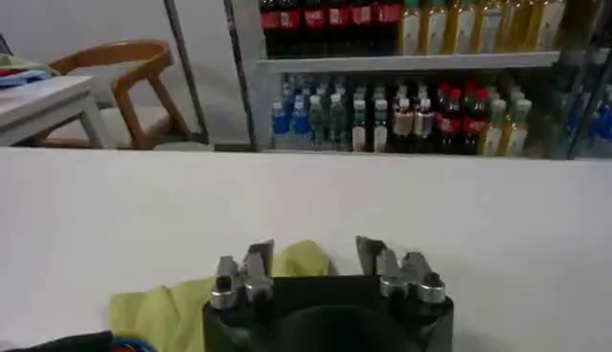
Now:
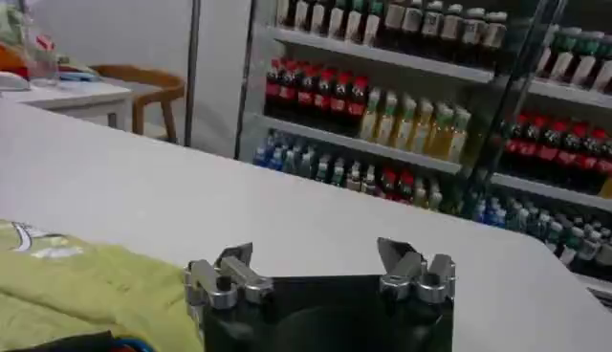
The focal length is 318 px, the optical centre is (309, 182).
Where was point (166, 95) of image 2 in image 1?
[150, 67]
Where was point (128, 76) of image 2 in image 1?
[106, 57]
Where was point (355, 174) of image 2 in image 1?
[403, 104]
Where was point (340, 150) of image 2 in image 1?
[380, 75]
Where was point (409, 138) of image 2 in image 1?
[474, 33]
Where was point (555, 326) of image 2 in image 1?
out of view
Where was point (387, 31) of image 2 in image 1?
out of view
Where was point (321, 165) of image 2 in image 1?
[357, 104]
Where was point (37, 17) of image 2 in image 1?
out of view
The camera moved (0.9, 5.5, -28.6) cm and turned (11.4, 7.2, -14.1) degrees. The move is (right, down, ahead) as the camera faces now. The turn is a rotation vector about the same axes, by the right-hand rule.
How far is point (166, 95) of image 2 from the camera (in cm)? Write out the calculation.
Match in image 1: (150, 67)
Lens distortion: small
Without the rotation = (150, 67) rotated by (-11.4, -7.2, 14.1) degrees = (135, 89)
Shift in x = 135 - 166 = -31 px
Pixels from centre = 135 - 309 = -174 px
Depth = (focal length * move right - pixels from centre * move ahead) / shift = (318 * 0.9 - (-174) * (-28.6)) / (-31) = (286.2 - 4976.4) / (-31) = -4690.2 / (-31) = 151.3 cm
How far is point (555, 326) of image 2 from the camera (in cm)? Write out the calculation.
Match in image 1: out of view, so can't triangulate
Estimated depth ≈ 37.8 cm
